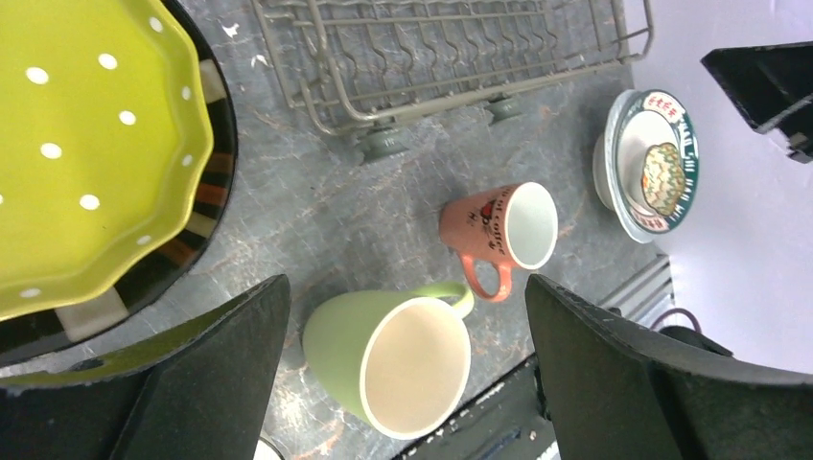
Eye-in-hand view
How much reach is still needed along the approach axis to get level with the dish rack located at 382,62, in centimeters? Close to 24.9 centimeters.
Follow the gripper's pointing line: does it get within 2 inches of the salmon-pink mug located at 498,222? no
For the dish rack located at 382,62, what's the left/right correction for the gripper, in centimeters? 2.3 centimeters left or so.
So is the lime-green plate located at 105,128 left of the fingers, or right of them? Going by the photo, left.
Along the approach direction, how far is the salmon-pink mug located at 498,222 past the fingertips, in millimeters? The salmon-pink mug located at 498,222: 124 millimeters.
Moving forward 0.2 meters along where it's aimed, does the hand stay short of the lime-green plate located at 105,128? no
